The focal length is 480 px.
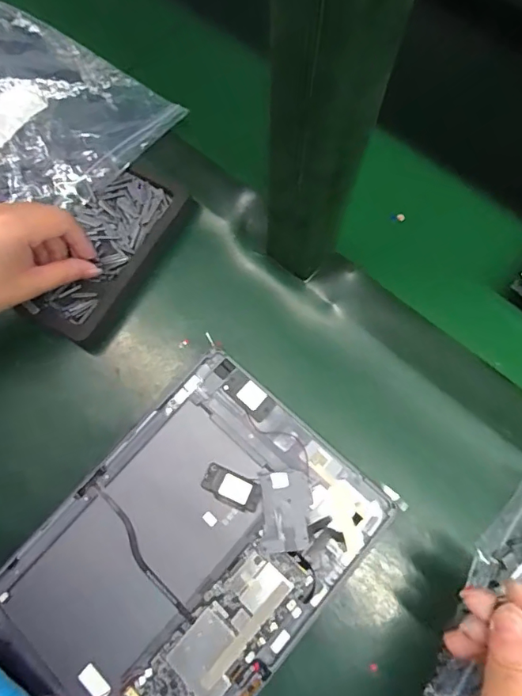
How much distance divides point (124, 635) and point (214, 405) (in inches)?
6.02

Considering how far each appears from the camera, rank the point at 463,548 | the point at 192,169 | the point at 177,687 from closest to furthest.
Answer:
the point at 177,687 < the point at 463,548 < the point at 192,169

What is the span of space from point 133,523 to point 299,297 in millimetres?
204

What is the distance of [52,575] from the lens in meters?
0.32

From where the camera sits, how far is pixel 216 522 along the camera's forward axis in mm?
324

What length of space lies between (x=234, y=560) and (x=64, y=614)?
114 mm

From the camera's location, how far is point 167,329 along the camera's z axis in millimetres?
380

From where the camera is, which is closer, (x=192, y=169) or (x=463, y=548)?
(x=463, y=548)

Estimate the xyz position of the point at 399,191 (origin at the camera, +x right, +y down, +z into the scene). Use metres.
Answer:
(0.117, -0.135, 0.410)

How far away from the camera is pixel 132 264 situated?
0.38 meters

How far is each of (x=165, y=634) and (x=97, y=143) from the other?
37.2 centimetres

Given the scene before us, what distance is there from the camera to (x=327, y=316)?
376mm

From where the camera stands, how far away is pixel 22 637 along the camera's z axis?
0.31m

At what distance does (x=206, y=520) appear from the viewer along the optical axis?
325mm

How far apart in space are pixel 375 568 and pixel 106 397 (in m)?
0.23

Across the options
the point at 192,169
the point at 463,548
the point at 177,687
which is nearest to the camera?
the point at 177,687

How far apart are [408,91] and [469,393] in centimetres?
59.1

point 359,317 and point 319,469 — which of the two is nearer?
point 319,469

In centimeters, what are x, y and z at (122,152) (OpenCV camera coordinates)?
(-11.8, -16.7, 39.6)

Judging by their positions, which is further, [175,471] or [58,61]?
[58,61]

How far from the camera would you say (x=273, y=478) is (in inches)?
12.82

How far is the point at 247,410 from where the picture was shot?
1.116 feet

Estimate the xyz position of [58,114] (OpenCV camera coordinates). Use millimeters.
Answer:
(-180, -207, 409)
